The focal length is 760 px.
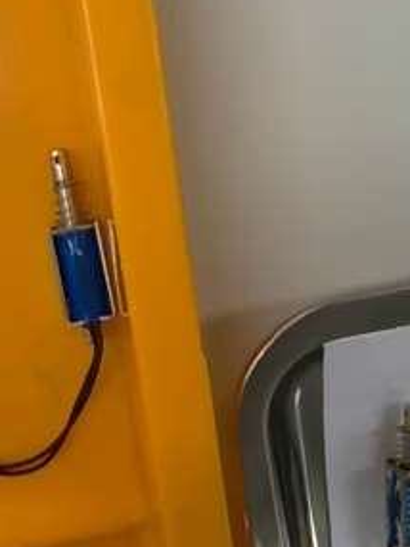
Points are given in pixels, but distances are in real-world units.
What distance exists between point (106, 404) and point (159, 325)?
0.077 m

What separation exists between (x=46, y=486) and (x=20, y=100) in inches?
4.87

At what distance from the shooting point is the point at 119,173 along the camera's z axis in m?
0.175

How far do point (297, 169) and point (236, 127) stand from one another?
0.024 meters

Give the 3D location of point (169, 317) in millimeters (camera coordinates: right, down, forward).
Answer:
(-8, 11, 181)

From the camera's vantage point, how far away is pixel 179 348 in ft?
0.599

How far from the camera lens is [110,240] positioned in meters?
0.232

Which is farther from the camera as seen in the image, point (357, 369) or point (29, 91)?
point (357, 369)

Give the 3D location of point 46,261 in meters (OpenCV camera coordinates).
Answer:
(-0.050, -0.003, 0.240)

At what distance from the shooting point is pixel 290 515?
0.253 m

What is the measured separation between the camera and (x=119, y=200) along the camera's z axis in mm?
176

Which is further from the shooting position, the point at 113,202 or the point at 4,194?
the point at 4,194

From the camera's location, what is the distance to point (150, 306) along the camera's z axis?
18.0 centimetres

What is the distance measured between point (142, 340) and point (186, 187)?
0.258ft

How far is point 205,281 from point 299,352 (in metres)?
0.042

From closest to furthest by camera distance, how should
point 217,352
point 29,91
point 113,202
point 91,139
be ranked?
point 113,202, point 91,139, point 29,91, point 217,352

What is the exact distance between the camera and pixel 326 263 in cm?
25.5

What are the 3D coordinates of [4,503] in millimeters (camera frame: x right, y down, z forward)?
(-68, 78, 248)

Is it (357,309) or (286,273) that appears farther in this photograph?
(286,273)

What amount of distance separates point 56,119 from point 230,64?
5.7 centimetres

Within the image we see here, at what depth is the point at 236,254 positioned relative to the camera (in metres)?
0.251

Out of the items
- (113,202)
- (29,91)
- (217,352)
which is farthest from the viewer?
(217,352)

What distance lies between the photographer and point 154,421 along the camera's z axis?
0.603 feet
